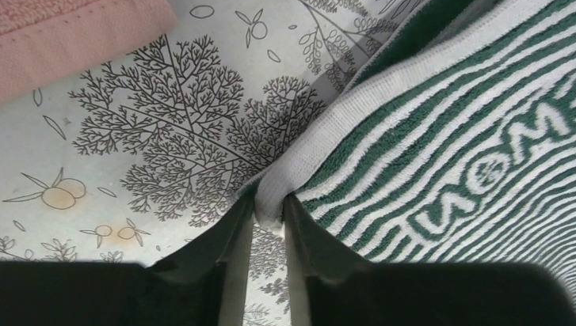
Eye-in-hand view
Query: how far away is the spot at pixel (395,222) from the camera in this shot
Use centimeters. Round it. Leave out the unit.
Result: 19
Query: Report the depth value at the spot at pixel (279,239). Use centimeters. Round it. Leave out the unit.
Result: 18
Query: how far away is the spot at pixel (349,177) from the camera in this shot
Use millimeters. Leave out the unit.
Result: 158
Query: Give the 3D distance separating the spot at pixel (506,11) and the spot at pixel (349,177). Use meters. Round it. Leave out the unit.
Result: 0.09
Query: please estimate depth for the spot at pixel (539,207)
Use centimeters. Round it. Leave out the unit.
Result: 25
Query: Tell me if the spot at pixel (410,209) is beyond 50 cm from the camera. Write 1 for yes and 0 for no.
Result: 0
